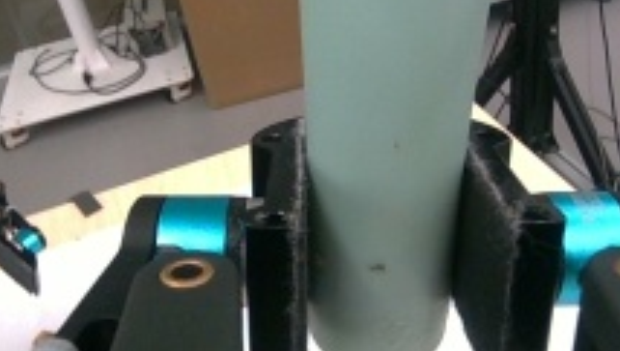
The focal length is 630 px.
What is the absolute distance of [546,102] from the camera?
4.881ft

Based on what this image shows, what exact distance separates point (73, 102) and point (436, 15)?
2.21 meters

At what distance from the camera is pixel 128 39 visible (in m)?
2.38

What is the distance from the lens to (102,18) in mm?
2495

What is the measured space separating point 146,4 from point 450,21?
8.229 feet

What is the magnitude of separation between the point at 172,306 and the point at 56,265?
58.4 centimetres

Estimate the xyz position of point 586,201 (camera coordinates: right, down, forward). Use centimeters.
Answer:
(3.7, 0.3, 8.3)

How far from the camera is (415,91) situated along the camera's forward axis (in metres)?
0.08

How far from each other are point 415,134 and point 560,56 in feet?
4.90

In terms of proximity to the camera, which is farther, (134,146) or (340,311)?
(134,146)

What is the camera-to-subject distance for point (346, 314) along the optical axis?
0.10 meters

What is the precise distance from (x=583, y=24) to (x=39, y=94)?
1929 mm

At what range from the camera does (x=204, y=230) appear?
0.266ft

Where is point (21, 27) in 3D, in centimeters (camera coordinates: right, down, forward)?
(-116.0, -59.6, 250.6)

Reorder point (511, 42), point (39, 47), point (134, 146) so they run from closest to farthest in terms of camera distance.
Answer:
point (511, 42) < point (134, 146) < point (39, 47)

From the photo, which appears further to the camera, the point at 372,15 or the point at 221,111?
the point at 221,111

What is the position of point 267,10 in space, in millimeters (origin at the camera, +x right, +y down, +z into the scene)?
(-129, -514, 1938)

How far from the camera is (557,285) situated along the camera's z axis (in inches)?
3.07

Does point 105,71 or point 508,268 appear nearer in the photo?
point 508,268

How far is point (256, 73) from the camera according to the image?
2046mm

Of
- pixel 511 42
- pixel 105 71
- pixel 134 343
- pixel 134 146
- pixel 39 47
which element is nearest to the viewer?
pixel 134 343

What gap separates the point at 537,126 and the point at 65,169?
4.492 feet

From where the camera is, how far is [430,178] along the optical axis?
3.32 inches
